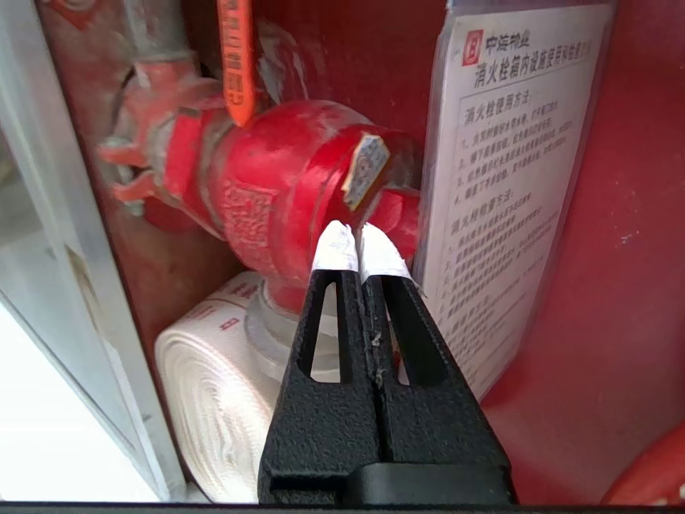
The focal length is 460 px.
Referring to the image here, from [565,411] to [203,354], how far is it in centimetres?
25.3

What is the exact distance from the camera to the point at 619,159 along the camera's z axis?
0.713 feet

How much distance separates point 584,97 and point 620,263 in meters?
0.093

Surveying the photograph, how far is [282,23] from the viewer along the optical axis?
309mm

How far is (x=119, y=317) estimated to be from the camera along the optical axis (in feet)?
1.197

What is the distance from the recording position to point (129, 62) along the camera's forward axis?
0.293m

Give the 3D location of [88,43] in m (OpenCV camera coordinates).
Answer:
(-0.161, -0.136, 0.288)

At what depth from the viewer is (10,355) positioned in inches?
31.32

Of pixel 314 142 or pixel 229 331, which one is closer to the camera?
pixel 314 142

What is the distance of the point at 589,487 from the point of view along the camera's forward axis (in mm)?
322

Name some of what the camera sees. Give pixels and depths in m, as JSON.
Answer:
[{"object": "red cast hydrant valve", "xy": [279, 181], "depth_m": 0.211}]

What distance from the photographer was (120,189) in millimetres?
305

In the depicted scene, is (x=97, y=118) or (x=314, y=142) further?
(x=97, y=118)

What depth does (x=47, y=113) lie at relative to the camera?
0.912ft

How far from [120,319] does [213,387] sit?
9.3 centimetres

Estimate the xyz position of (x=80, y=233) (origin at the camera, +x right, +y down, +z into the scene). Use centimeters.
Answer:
(-18.3, -1.6, 31.7)

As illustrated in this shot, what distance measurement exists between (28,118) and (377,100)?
0.210m

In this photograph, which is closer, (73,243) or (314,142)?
(314,142)
